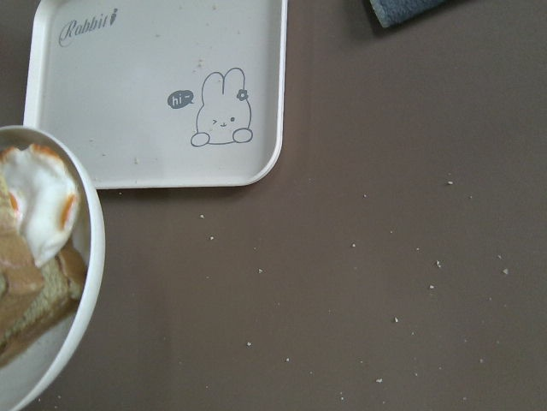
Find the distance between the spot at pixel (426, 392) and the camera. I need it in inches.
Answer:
9.5 in
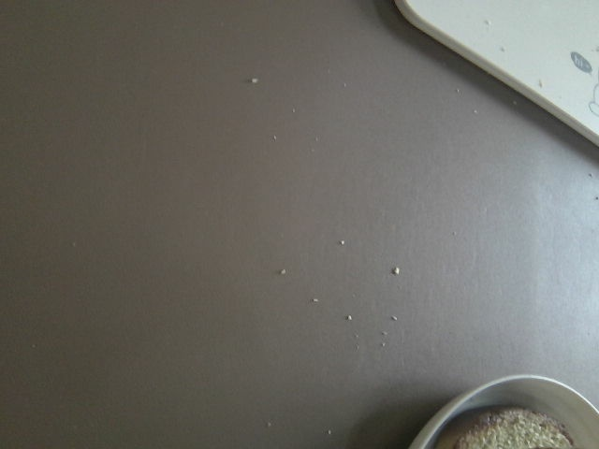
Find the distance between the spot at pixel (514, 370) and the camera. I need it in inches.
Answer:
11.5 in
